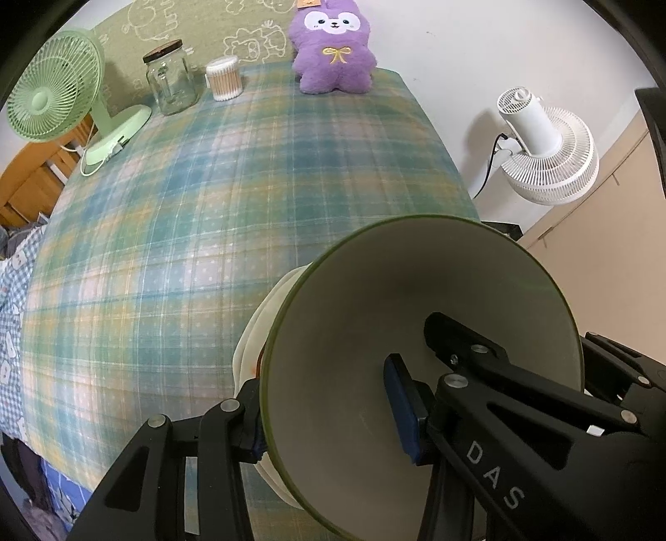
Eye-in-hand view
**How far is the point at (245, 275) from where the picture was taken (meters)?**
0.217 meters.

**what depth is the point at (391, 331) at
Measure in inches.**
4.6 inches.

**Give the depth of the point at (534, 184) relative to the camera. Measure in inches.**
15.7 inches.

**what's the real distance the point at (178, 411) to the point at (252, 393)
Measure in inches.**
6.0 inches.

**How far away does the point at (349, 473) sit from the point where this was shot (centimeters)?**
8.4 centimeters.

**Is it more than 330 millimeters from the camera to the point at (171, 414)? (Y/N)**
N.

